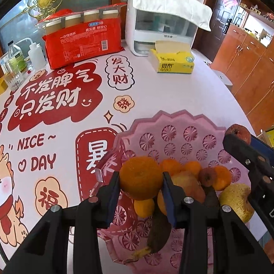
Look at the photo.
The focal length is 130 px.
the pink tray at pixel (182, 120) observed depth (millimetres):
212
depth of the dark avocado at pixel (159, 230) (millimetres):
141
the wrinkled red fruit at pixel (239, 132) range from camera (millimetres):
99
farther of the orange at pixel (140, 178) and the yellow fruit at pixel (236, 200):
yellow fruit
